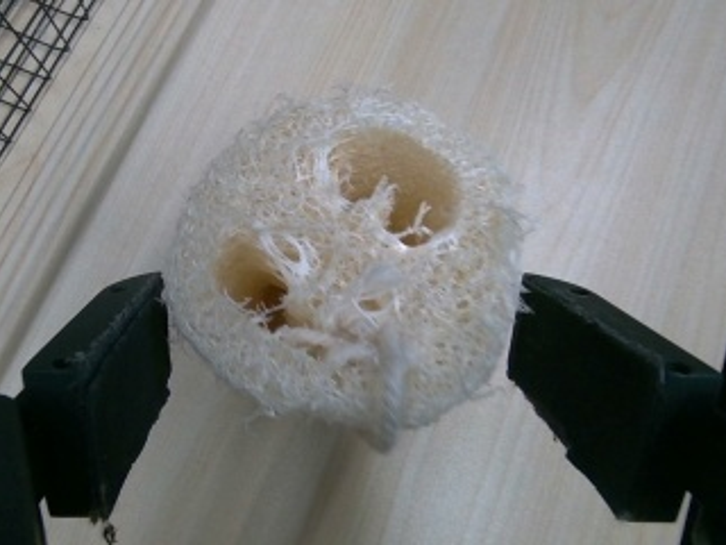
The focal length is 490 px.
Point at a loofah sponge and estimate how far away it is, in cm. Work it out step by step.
Pixel: (341, 275)
Opposite edges: (187, 208), (512, 316)
Apparent size = √((512 − 187)² + (316 − 208)²) = 342 px
Physical size ≈ 5.8 cm
Distance from the camera = focal length × physical size / apparent size = 490 × 5.8 / 342 = 8.3 cm
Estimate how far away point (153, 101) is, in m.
0.173
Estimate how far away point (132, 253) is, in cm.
16.2
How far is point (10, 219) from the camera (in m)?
0.163
